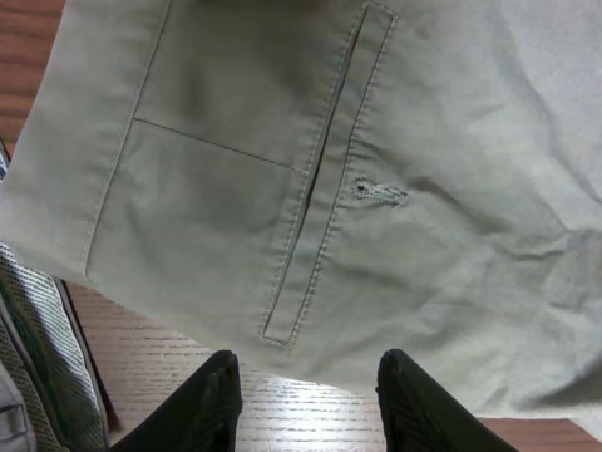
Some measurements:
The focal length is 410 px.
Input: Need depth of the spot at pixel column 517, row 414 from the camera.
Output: About 21.7 centimeters from the camera.
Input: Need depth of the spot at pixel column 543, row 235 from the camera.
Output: About 20.5 centimeters from the camera.
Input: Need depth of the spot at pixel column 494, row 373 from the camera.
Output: About 21.4 centimeters from the camera.
